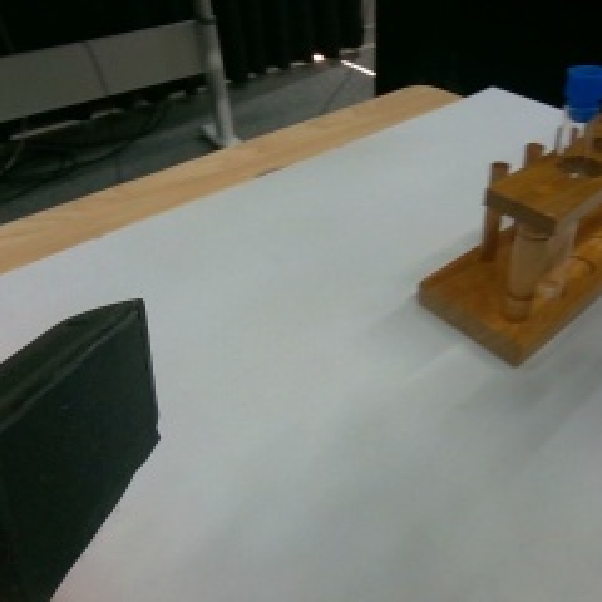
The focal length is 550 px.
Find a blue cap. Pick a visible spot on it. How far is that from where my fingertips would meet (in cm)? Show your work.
Where the fingertips would meet: pixel (415, 338), depth ≈ 11.4 cm
Blue cap: pixel (588, 76), depth ≈ 22.0 cm
Ahead = object depth - fingertip depth = 22.0 - 11.4 = 10.6 cm
Right of the fingertips ≈ 7.9 cm
Down from the fingertips ≈ -9.9 cm
Distance = sqrt(ahead^2 + right^2 + down^2) = sqrt(10.6^2 + 7.9^2 + (-9.9)^2) = 16.5 cm
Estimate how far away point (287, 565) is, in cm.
19.5
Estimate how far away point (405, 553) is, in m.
0.199
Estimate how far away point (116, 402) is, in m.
0.076
